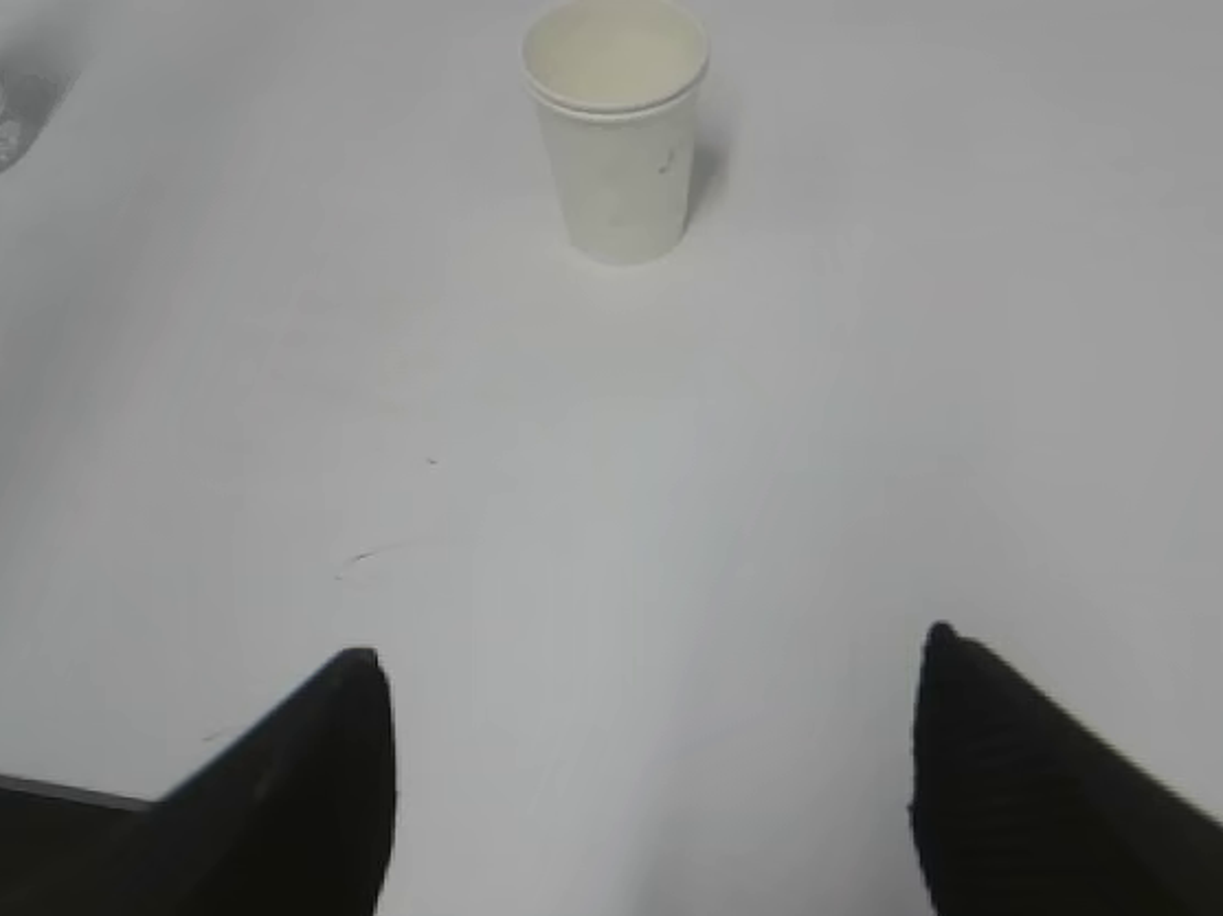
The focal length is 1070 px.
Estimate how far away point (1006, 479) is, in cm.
40.4
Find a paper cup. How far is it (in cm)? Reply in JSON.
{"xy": [618, 66], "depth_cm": 44.5}
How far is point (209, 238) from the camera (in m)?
0.481
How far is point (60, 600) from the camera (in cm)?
38.1
